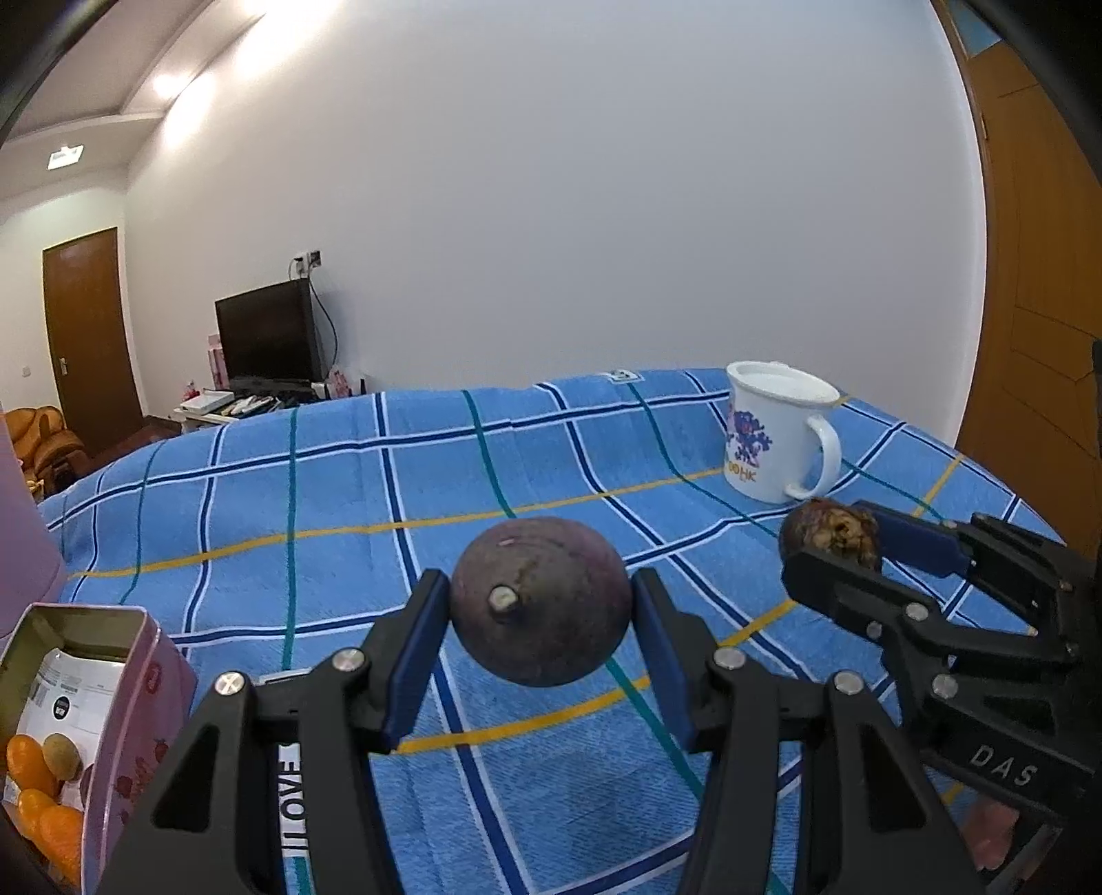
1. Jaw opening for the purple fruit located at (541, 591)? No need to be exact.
Roughly 5 cm.
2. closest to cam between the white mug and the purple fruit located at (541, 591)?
It looks like the purple fruit is nearer.
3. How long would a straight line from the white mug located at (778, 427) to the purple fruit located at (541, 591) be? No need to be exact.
26 cm or so.
